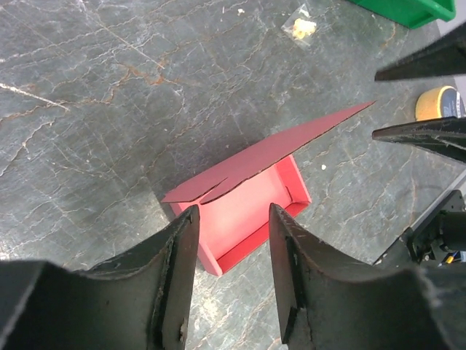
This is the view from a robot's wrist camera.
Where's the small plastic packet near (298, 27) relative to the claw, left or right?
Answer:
The answer is right.
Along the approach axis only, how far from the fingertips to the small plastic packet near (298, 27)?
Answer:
Around 11.1 inches forward.
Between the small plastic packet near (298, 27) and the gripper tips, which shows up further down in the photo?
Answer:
In the photo, the gripper tips appear further down.
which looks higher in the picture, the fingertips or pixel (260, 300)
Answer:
The fingertips are higher in the picture.
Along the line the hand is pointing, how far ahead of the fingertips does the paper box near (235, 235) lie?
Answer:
Still 2.1 inches.
